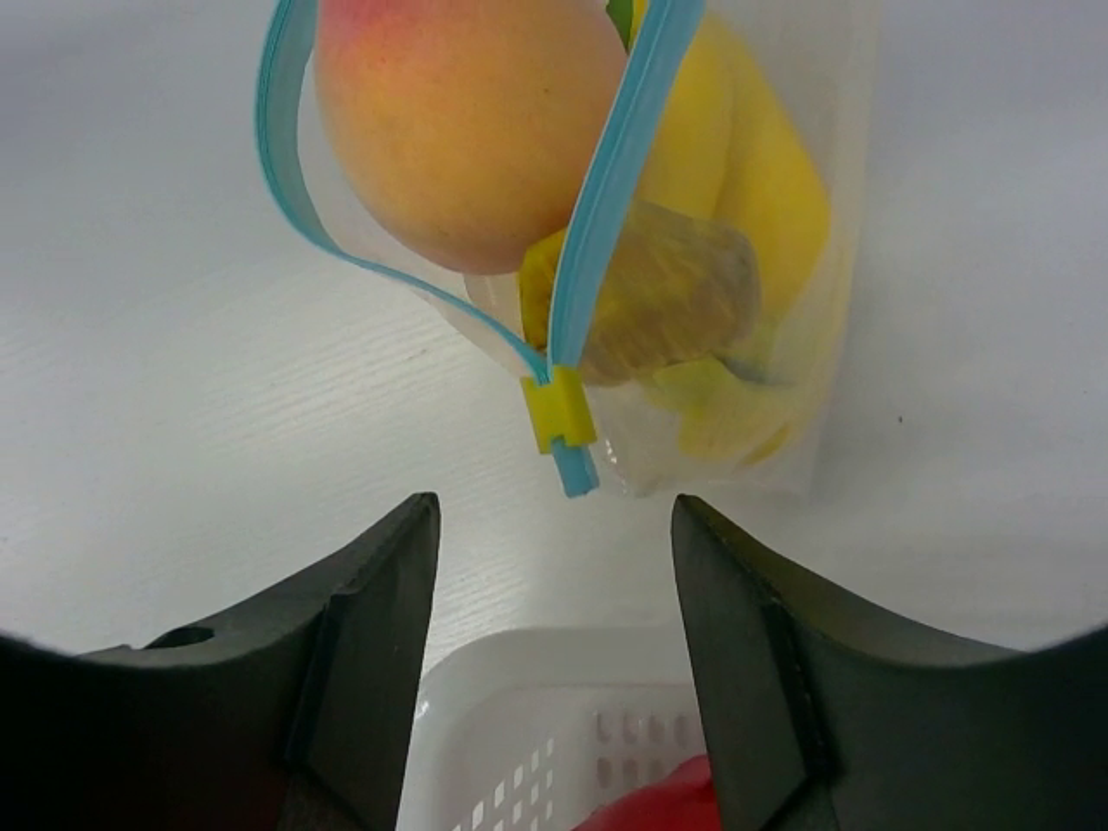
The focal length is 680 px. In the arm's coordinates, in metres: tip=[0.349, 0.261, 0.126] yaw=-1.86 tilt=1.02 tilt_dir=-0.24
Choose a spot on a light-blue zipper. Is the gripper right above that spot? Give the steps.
Light-blue zipper: at (591, 220)
Going straight down, the gripper lands at: (579, 517)
Gap right in the image: about 0.010 m
Gap up in the image: about 0.051 m
Image right, in the arm's axes = (cos(yaw), sin(yaw)) = (cos(-1.86), sin(-1.86)) = (-0.285, -0.958)
Image up, in the arm's axes = (-sin(yaw), cos(yaw)) = (0.958, -0.285)
Move = gap right * image right + gap up * image up = 0.010 * (-0.285, -0.958) + 0.051 * (0.958, -0.285) = (0.046, -0.024) m
New position = tip + move = (0.349, 0.261) + (0.046, -0.024) = (0.395, 0.237) m
Distance to move = sqrt(0.046^2 + (-0.024)^2) = 0.052 m
Lined up (within 0.02 m)? 0.052 >= 0.02, so no
